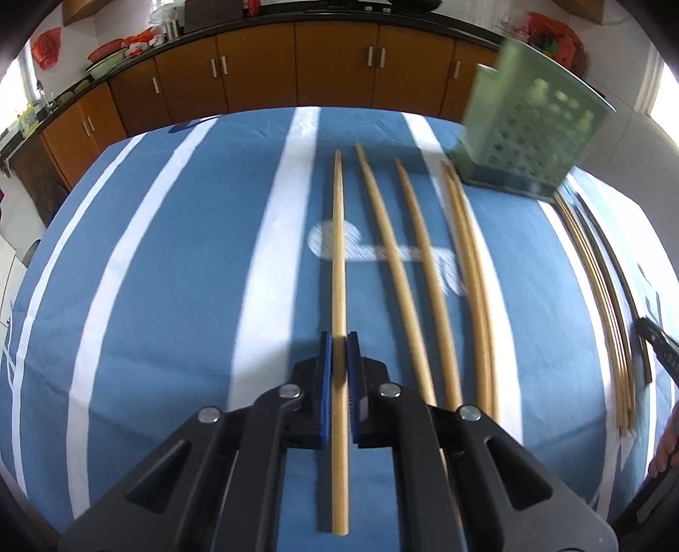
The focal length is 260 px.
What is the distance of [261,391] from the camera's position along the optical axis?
11.6cm

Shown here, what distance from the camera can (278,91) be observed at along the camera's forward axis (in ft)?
3.426

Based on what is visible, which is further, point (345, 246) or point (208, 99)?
point (208, 99)

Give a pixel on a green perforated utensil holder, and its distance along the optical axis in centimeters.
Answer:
(531, 128), 14.5 centimeters

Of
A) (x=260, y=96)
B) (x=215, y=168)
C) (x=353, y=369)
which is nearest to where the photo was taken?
(x=353, y=369)

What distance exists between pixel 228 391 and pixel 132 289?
104 mm

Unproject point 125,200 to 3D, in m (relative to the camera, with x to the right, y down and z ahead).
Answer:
(-0.214, -0.077, 0.188)

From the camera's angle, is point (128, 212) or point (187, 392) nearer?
point (187, 392)

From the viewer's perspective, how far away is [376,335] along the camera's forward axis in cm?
13.4

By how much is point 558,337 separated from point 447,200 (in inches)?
5.50

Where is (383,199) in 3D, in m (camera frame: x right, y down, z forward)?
(0.034, -0.059, 0.189)

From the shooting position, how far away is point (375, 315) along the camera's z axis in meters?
0.140

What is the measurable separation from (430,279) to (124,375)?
198 mm

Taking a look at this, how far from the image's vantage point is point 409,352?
129mm

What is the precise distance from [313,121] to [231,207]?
15.1cm

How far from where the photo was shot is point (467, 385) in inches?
4.70

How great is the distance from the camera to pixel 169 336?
0.414 feet

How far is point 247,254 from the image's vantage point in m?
0.157
